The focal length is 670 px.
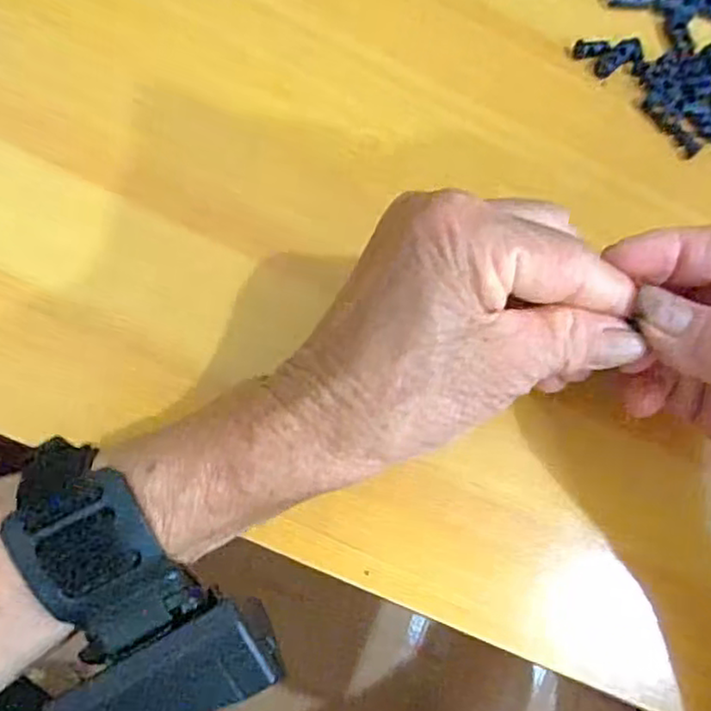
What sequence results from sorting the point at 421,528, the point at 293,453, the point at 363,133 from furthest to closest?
the point at 363,133 → the point at 421,528 → the point at 293,453

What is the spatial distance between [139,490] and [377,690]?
1.982ft

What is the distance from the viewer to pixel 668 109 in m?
0.326

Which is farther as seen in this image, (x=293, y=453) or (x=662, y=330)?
(x=662, y=330)

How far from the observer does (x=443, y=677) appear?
0.685 meters

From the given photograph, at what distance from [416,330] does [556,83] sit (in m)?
0.183

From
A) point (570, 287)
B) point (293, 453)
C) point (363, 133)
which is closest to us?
point (293, 453)

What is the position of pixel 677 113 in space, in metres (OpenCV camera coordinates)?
(0.142, -0.103, 0.326)

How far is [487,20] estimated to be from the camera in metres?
0.335

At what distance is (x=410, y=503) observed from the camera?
0.255 metres

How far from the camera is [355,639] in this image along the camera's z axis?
698mm

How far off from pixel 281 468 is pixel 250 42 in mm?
204

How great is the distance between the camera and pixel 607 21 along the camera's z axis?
33.6cm

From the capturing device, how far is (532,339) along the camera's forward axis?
0.214 m

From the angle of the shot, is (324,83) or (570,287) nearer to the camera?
(570,287)

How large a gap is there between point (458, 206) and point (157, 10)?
0.180m

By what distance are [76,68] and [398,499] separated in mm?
210

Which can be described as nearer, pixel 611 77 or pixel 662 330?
pixel 662 330

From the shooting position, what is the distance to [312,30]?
322 millimetres

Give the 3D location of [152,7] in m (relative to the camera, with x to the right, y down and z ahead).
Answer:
(-0.084, -0.139, 0.307)

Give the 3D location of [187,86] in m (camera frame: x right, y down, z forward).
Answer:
(-0.069, -0.105, 0.296)

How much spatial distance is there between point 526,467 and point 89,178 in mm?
204

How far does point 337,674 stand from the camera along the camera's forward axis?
0.687 metres
